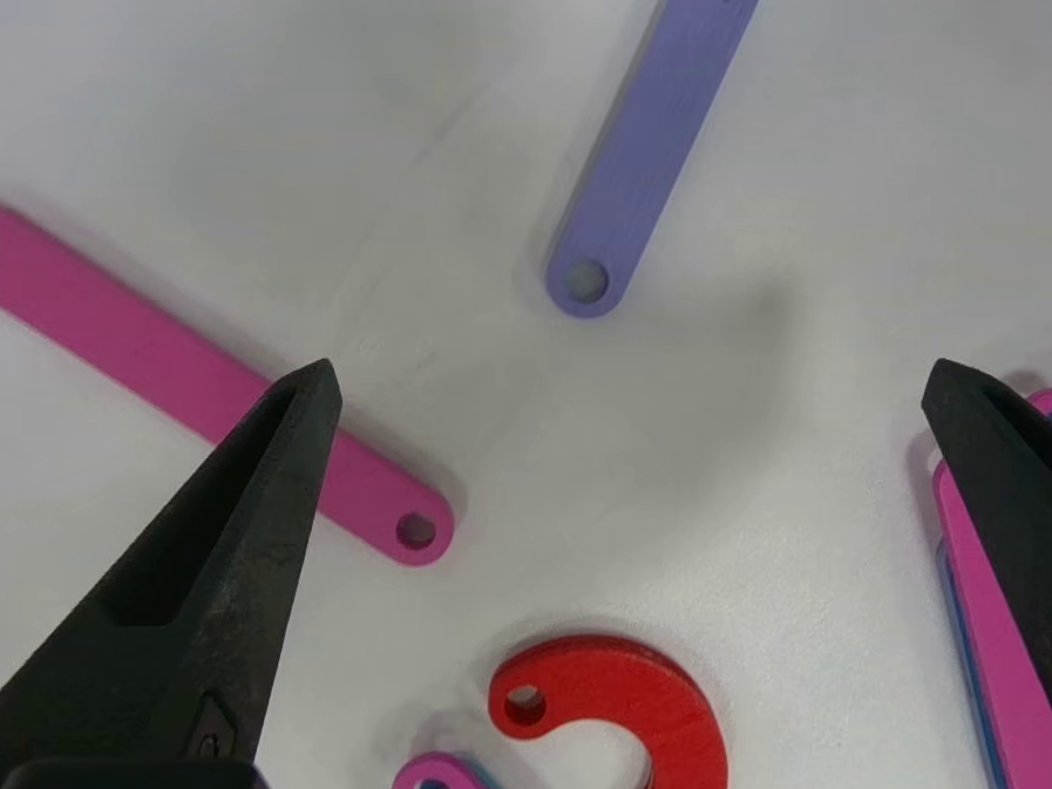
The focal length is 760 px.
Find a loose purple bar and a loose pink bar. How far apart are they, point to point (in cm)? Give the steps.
Loose purple bar: pixel (643, 154), depth ~ 16.5 cm
Loose pink bar: pixel (185, 376), depth ~ 16.6 cm
Offset in the image plane ~ 11.2 cm
Depth offset = 16.6 - 16.5 = 0.1 cm
Total distance = sqrt(offset in the image plane**2 + depth offset**2) = sqrt(11.2**2 + 0.1**2) = 11.2 cm
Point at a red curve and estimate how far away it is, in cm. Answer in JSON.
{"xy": [656, 711], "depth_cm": 18.1}
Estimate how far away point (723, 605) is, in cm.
18.5
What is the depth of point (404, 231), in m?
0.172
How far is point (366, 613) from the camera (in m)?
0.181
